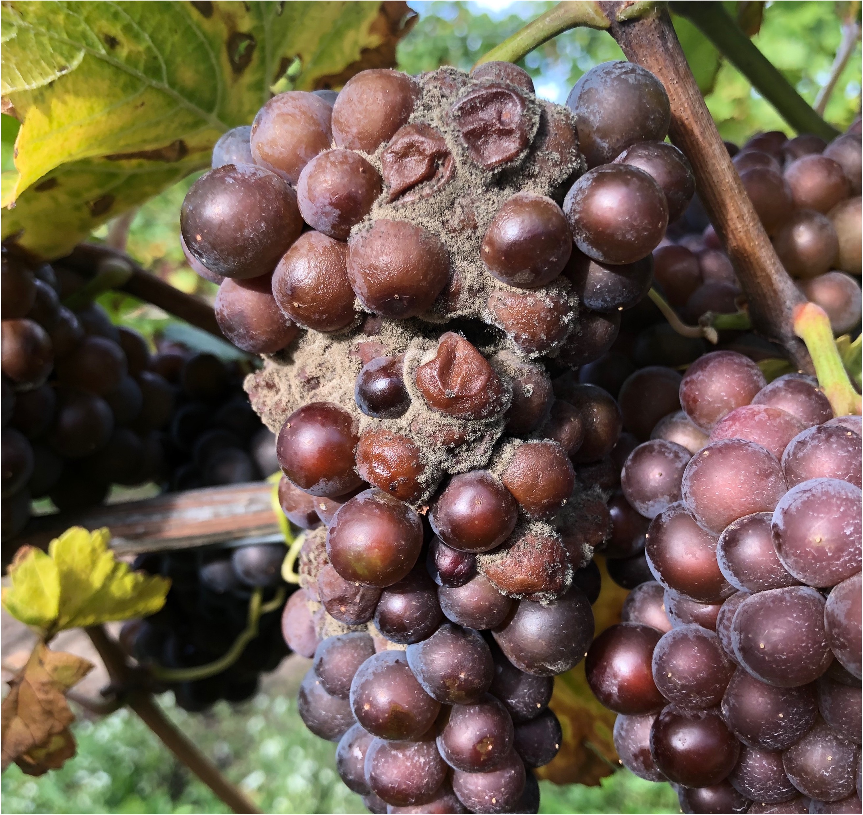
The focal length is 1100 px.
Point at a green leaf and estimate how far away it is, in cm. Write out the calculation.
Location: (100, 582)
Edges: (48, 552), (152, 613)
Size in pixels = √((152 - 48)² + (613 - 552)²) = 121 px
Real size ≈ 2.5 cm
Distance = focal length · real size / size in pixels = 1100 · 2.5 / 121 = 22.7 cm
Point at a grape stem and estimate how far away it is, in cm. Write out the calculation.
Location: (228, 654)
Edges: (164, 681), (283, 600)
Size in pixels = √((283 - 164)² + (681 - 600)²) = 144 px
Real size ≈ 3.5 cm
Distance = focal length · real size / size in pixels = 1100 · 3.5 / 144 = 26.7 cm
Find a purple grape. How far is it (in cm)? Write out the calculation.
Location: (731, 483)
Edges: (684, 499), (781, 466)
Size in pixels = √((781 - 684)² + (499 - 466)²) = 102 px
Real size ≈ 1.6 cm
Distance = focal length · real size / size in pixels = 1100 · 1.6 / 102 = 17.3 cm
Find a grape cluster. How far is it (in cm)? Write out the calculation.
Location: (210, 622)
Edges: (175, 698), (253, 544)
Size in pixels = √((253 - 175)² + (698 - 544)²) = 173 px
Real size ≈ 4.3 cm
Distance = focal length · real size / size in pixels = 1100 · 4.3 / 173 = 27.3 cm
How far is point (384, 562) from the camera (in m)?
0.166
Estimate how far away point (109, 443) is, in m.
0.246
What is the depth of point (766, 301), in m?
0.188
